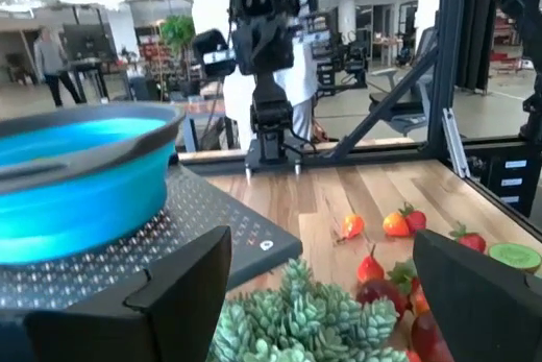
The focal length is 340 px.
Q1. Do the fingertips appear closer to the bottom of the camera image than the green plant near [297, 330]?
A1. No.

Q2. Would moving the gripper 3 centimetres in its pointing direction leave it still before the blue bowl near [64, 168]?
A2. yes

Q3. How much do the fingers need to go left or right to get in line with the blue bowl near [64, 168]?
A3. 13.0 centimetres left.

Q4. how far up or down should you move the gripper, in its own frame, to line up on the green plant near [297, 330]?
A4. 6.6 centimetres down.

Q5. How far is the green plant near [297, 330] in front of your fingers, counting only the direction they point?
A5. Roughly 3.7 centimetres.

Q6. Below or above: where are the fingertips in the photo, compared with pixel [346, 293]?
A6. Above.

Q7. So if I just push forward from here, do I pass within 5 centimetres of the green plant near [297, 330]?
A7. no

